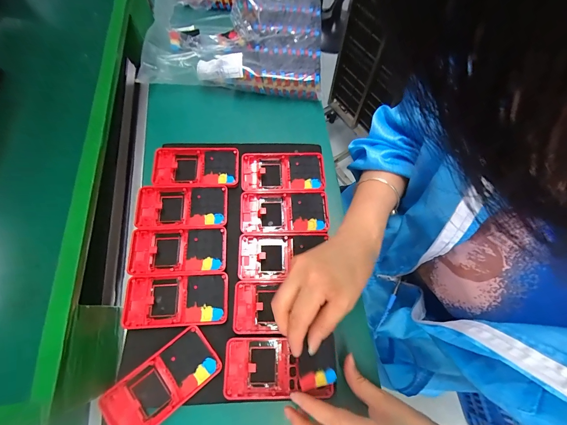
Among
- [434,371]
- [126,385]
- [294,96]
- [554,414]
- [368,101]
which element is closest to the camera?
[554,414]

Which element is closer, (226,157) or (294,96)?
(226,157)

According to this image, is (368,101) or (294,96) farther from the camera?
(368,101)

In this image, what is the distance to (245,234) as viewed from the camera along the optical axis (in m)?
0.362

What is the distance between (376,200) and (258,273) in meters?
0.177

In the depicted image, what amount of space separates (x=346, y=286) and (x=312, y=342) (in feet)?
0.224

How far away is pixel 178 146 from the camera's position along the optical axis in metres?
0.417

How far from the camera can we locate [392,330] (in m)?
0.363

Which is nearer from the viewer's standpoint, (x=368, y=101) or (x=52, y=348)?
(x=52, y=348)

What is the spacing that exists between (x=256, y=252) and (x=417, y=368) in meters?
0.270

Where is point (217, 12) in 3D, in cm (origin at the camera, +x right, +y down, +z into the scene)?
(-13.5, -40.7, 55.0)

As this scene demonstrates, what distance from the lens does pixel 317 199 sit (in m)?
0.392

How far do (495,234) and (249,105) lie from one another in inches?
16.49

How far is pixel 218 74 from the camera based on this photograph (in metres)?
0.444

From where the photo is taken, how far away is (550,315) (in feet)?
0.653

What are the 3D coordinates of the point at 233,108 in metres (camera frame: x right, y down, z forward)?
(-0.096, -0.200, 0.518)

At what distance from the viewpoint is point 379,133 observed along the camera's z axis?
15.42 inches

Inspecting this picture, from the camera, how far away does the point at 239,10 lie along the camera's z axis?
19.67 inches

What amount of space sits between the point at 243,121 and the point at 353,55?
27.66 inches

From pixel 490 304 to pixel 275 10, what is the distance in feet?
1.827

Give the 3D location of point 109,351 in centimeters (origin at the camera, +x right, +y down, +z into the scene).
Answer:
(-20.2, 16.2, 31.4)

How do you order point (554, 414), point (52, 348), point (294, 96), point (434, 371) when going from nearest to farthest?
1. point (554, 414)
2. point (52, 348)
3. point (434, 371)
4. point (294, 96)

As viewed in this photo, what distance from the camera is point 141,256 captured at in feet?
1.179
